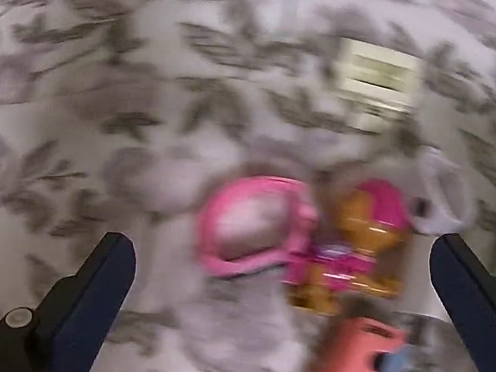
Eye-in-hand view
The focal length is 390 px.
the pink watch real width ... 2.5 inches.
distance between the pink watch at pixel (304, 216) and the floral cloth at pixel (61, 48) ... 8.0 inches.
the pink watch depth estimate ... 8.1 inches.
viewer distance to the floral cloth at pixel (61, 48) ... 9.6 inches.
